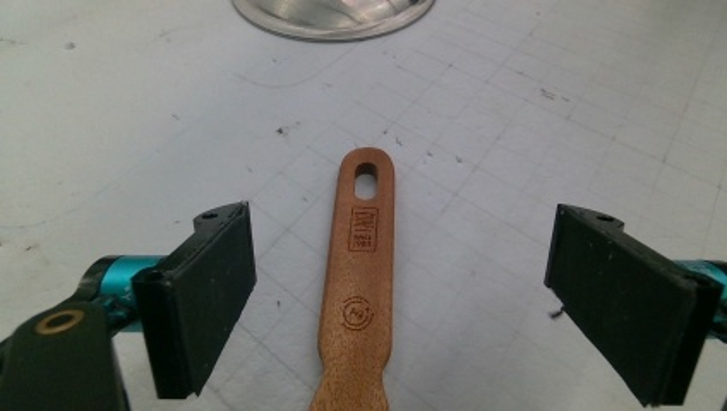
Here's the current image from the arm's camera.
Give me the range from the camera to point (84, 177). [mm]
172 millimetres

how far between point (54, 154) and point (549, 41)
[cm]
28.4 centimetres

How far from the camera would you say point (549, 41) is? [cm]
23.3 centimetres

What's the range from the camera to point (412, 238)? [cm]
15.6 centimetres

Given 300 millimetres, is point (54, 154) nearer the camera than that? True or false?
true

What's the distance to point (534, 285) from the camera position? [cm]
14.5 centimetres

